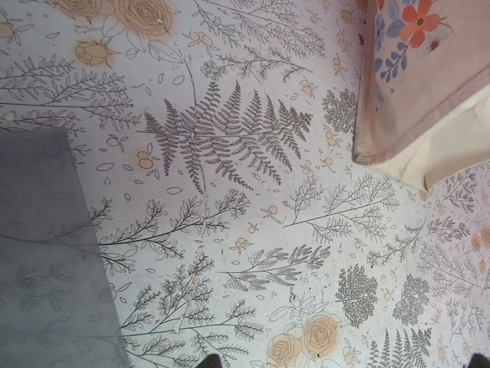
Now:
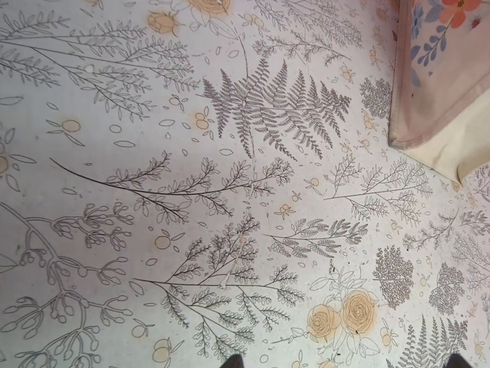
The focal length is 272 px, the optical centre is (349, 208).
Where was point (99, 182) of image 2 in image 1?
[31, 242]
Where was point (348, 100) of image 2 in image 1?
[309, 117]
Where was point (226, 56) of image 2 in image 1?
[170, 83]
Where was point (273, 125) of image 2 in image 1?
[226, 154]
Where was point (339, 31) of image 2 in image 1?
[299, 41]
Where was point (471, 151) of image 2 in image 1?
[437, 163]
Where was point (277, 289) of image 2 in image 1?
[234, 326]
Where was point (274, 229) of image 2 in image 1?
[230, 265]
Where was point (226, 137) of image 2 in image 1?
[174, 174]
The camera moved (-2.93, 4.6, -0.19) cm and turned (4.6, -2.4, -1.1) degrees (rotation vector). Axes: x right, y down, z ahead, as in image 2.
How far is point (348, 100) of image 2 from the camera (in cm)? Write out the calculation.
In image 1: (309, 117)
Lens distortion: small, but non-square pixels can throw off triangulation
Estimated depth ≈ 31.7 cm
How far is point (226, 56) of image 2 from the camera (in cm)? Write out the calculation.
In image 1: (170, 83)
Lens distortion: small, but non-square pixels can throw off triangulation
Estimated depth ≈ 24.8 cm
